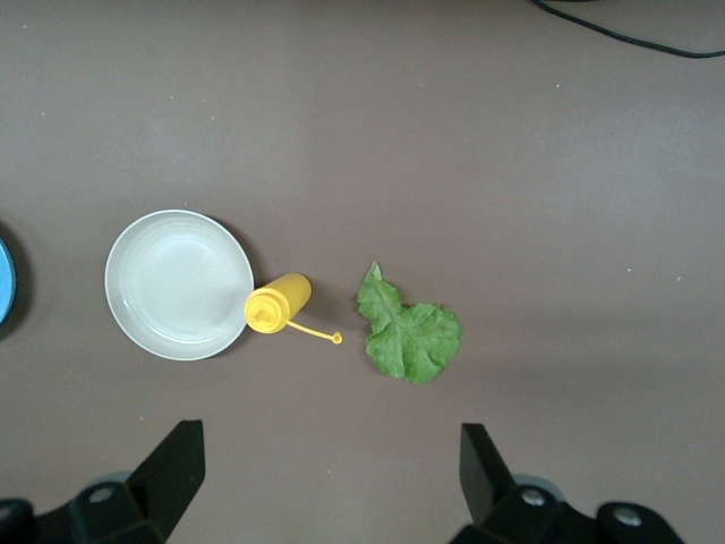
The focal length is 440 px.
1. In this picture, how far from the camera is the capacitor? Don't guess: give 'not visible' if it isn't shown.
not visible
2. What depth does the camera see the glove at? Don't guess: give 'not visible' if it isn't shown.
not visible
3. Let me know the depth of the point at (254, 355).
60.0 cm
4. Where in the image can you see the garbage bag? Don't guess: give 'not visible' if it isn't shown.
not visible
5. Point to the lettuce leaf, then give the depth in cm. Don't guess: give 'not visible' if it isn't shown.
(407, 334), 57.1 cm
